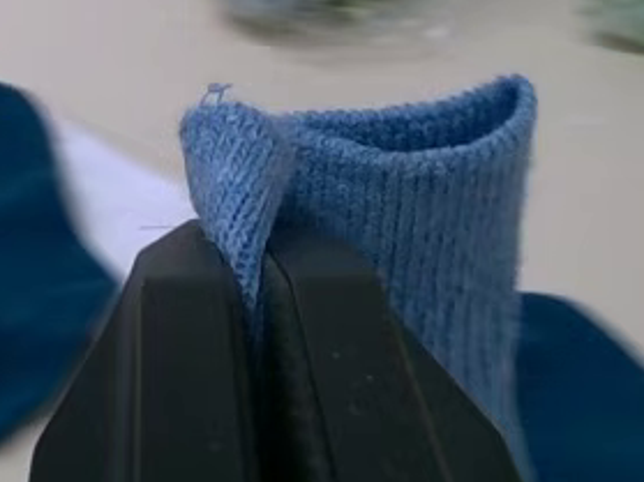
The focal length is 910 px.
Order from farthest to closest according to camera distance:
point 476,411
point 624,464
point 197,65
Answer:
1. point 197,65
2. point 624,464
3. point 476,411

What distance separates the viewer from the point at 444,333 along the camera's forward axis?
0.379ft

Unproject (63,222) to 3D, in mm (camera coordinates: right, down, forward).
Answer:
(-99, -6, 338)

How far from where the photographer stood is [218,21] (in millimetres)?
474

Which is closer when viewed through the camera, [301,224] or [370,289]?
[370,289]

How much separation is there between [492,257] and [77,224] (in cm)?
25.1

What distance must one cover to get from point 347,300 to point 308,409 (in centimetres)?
1.1

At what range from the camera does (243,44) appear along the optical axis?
1.493 feet

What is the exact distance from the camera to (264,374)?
3.02 inches

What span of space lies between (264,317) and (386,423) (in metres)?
0.018

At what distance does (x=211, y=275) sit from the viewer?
77 millimetres

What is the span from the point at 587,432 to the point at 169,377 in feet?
0.680

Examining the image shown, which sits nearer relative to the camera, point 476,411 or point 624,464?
point 476,411

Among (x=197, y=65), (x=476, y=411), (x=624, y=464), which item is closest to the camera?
(x=476, y=411)

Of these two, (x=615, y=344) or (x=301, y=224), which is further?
(x=615, y=344)

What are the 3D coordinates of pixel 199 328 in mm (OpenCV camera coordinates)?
(-10, 7, 70)

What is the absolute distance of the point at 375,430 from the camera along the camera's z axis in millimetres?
65

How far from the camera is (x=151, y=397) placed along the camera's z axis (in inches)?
2.52

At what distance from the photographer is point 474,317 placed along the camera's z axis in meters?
0.117

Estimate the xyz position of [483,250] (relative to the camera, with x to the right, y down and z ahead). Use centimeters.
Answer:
(1.9, 0.1, 11.3)

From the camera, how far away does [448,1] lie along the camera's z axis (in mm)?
464

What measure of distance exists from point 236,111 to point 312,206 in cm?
1.5
